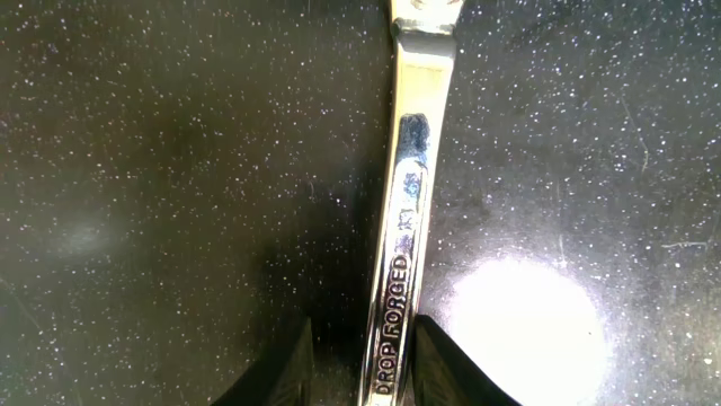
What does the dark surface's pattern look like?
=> It is dark and covered in small, pale speckles.
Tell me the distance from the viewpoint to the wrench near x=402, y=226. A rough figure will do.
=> 93 mm
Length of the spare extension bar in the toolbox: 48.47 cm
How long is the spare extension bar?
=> 48.47 cm
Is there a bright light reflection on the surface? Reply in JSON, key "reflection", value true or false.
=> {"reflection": true}
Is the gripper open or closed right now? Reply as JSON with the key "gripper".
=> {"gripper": "open"}
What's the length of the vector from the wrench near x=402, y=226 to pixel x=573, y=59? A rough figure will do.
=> 66 mm
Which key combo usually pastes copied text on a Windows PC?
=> Ctrl+V
